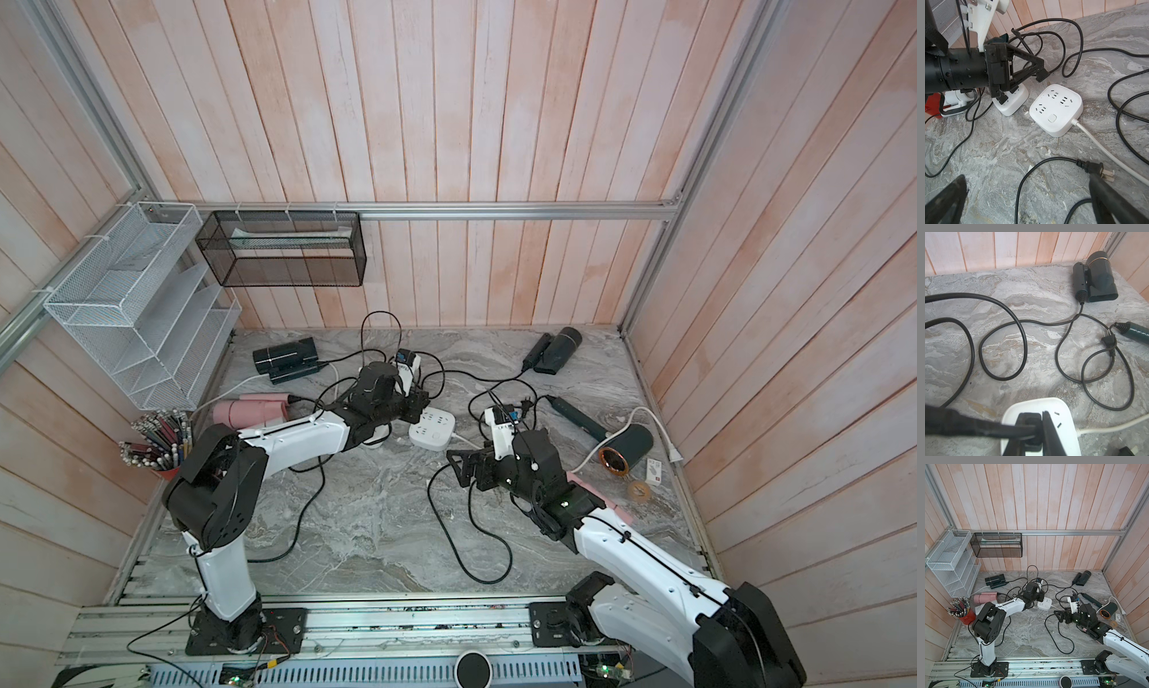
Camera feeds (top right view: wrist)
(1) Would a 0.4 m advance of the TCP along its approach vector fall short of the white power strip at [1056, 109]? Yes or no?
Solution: No
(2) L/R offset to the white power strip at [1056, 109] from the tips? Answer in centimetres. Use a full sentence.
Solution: The side-to-side move that centers the gripper on the white power strip at [1056, 109] is 5.6 cm to the right.
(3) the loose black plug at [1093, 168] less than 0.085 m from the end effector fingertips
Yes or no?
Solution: No
